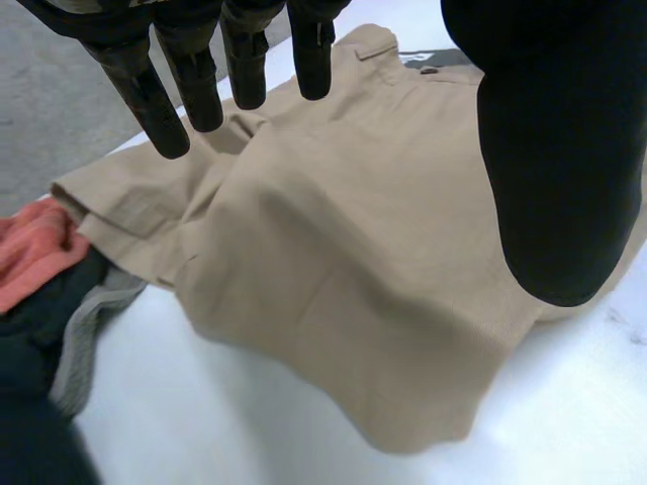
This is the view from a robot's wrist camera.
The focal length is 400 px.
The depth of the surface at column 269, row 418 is 22.9 centimeters.
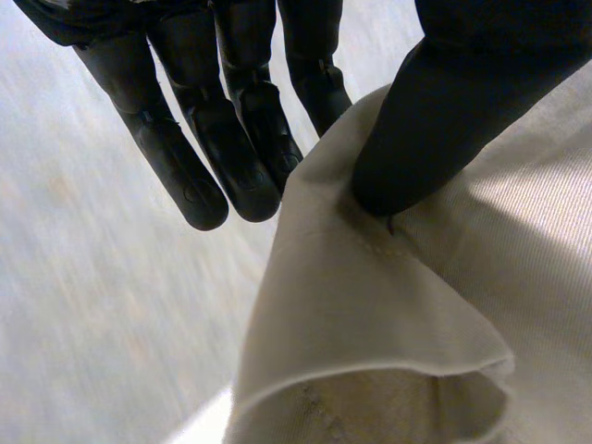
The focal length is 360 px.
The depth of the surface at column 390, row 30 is 68.1 centimeters.
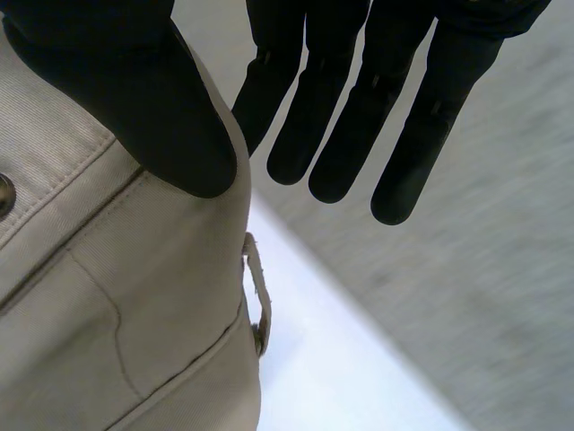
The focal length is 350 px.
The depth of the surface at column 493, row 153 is 50.5 centimeters.
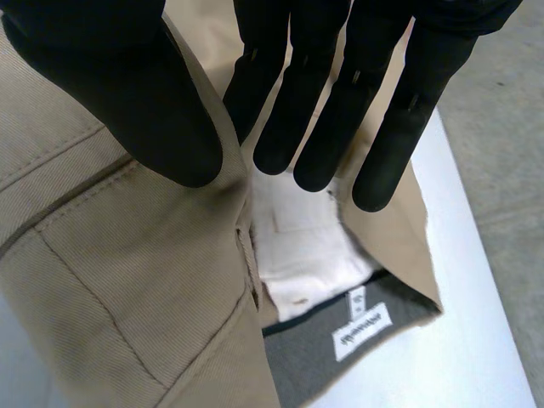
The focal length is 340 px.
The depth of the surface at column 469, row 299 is 39.4 centimeters.
